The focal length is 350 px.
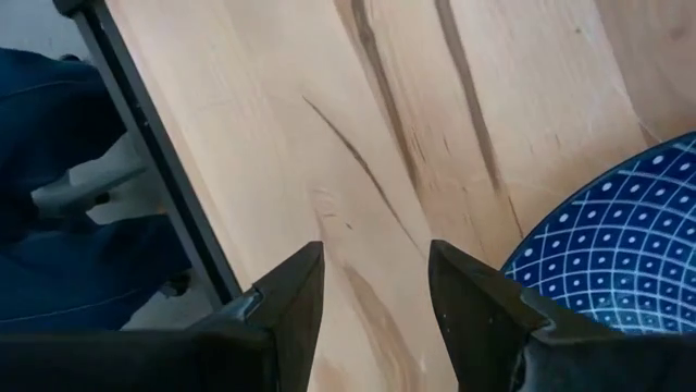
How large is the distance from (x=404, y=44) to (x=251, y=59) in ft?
0.216

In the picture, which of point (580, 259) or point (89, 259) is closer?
point (580, 259)

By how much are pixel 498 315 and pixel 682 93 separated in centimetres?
12.5

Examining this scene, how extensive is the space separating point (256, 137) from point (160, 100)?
5.1 centimetres

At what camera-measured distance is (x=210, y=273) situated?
6.95 inches

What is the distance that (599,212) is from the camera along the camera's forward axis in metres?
0.124

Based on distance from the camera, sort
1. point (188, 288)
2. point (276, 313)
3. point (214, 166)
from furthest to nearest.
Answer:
point (188, 288) → point (214, 166) → point (276, 313)

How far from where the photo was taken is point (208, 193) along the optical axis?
16.9cm

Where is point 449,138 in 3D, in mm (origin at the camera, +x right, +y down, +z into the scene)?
(43, -23, 145)

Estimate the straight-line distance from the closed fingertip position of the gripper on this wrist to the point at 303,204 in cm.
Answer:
6.1

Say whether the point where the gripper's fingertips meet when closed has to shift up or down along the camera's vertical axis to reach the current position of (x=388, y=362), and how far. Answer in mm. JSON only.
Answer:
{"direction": "down", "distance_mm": 59}

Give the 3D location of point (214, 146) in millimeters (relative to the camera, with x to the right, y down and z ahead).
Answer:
(-61, -23, 164)

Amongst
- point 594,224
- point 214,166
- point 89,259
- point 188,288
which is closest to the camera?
point 594,224

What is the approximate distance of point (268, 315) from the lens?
60 millimetres

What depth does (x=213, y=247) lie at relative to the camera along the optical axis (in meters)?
0.173

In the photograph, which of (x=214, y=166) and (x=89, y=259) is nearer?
(x=214, y=166)

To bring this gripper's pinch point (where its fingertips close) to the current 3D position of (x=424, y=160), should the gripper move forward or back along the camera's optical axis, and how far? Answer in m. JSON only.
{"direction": "forward", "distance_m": 0.039}

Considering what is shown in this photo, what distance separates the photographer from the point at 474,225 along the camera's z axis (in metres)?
0.148

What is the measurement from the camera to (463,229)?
0.149 metres

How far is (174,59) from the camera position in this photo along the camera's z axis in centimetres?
16.1

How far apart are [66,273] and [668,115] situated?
56.8cm

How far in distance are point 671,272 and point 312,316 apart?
135 mm

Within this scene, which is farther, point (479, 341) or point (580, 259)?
point (580, 259)

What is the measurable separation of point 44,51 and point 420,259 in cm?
126.2

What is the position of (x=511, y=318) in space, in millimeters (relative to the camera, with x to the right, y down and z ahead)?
(30, 22, 64)

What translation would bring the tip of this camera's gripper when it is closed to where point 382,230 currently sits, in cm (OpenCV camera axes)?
(0.5, -0.3, 4.6)

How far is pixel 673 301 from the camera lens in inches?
5.16
